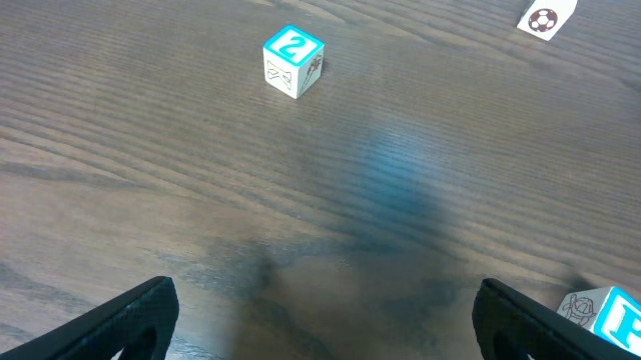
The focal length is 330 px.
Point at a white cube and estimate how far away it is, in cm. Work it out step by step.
Pixel: (292, 50)
Opposite edges: (264, 44), (319, 76)
Size in pixels = sqrt((319 - 264)**2 + (76 - 44)**2) = 64 px
Physical size ~ 4.3 cm
Depth = focal length * physical size / size in pixels = 330 * 4.3 / 64 = 22.2 cm
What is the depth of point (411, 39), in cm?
27.0
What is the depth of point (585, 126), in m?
0.245
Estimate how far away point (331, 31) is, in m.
0.264
